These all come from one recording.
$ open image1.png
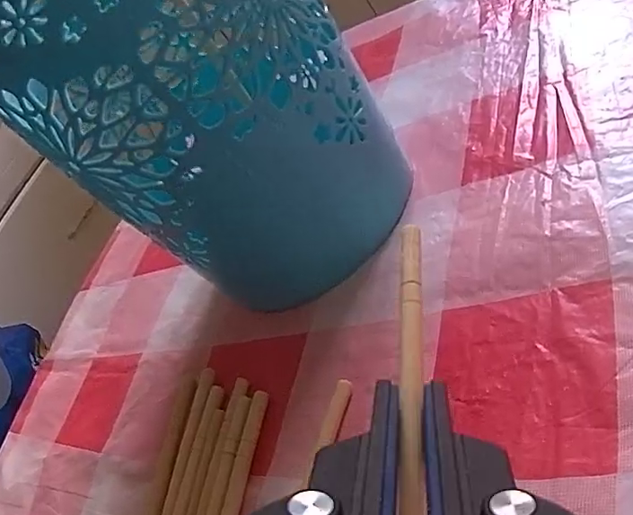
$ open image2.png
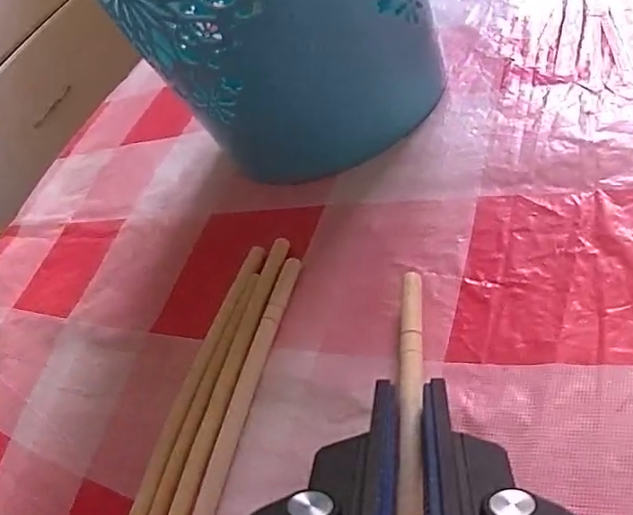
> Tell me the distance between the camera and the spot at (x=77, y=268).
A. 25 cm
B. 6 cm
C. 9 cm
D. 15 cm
A
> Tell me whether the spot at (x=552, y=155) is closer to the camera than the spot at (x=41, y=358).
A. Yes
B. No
A
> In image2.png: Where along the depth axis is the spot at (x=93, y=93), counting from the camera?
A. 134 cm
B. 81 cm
A
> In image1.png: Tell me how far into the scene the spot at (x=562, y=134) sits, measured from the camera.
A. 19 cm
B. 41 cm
A
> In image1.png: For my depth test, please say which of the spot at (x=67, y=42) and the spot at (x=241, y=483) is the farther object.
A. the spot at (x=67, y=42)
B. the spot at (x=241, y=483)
B
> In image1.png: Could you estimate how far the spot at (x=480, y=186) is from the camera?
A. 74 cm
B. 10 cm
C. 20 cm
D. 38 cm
C
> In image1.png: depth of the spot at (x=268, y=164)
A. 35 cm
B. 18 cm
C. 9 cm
B
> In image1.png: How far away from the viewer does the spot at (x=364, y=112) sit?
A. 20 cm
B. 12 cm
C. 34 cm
A
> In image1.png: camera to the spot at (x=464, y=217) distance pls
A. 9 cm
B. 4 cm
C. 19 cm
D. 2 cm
C
